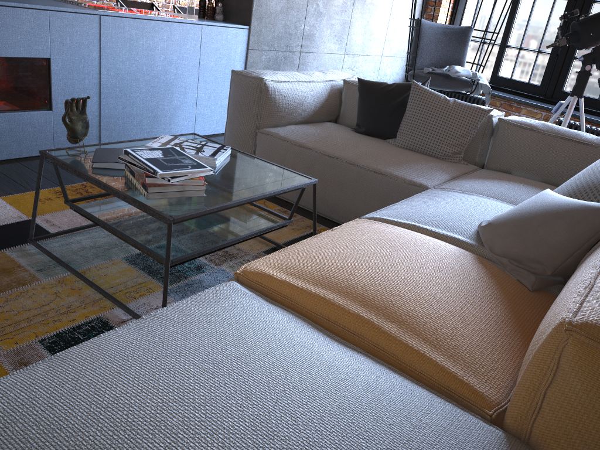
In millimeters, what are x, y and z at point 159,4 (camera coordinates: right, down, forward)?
(-1828, -2906, 6742)

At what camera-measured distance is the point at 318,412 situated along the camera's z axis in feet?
3.03

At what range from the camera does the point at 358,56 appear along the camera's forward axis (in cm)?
534

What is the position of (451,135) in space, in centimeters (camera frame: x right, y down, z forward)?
(83, -51, 286)

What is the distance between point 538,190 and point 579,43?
2.07 metres

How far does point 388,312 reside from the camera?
4.22ft

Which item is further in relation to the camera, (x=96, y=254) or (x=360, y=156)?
(x=360, y=156)

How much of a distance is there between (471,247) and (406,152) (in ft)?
4.07

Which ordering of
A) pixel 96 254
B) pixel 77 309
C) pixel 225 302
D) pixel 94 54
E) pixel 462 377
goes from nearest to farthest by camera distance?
1. pixel 462 377
2. pixel 225 302
3. pixel 77 309
4. pixel 96 254
5. pixel 94 54

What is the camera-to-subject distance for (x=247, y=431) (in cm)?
85

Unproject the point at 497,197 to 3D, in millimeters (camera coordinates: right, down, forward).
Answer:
(889, -140, 2337)

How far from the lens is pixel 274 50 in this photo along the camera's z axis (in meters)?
4.33

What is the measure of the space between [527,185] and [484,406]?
1730mm

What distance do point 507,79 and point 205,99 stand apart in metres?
3.48

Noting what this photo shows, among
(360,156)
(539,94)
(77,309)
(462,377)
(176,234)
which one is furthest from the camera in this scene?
(539,94)

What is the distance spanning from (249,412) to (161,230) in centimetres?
120

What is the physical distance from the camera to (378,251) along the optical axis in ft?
5.18

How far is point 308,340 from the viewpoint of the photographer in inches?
46.2

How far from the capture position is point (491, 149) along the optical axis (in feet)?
9.72

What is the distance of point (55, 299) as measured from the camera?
178 cm

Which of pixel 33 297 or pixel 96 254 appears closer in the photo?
pixel 33 297

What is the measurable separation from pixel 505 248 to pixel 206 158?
117 centimetres

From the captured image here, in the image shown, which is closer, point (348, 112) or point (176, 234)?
point (176, 234)
